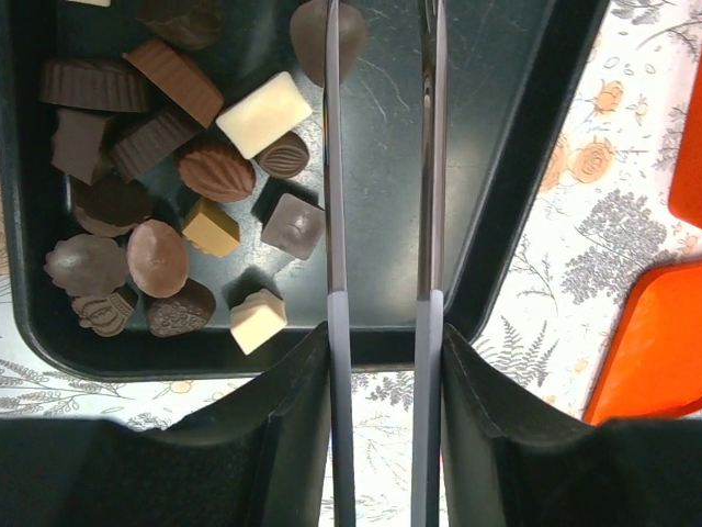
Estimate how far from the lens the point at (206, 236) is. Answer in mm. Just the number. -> 218
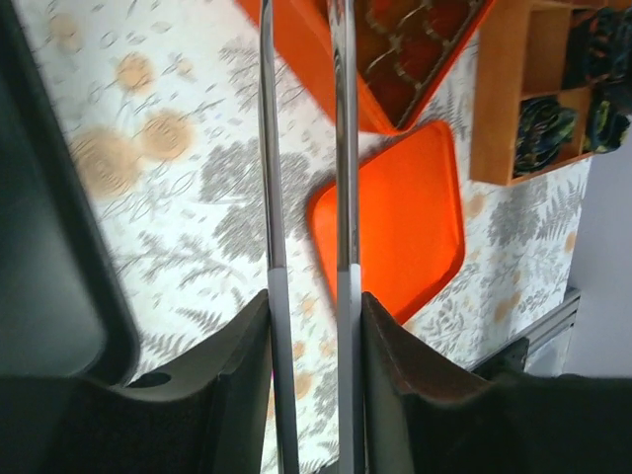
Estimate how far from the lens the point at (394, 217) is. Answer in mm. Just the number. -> 407
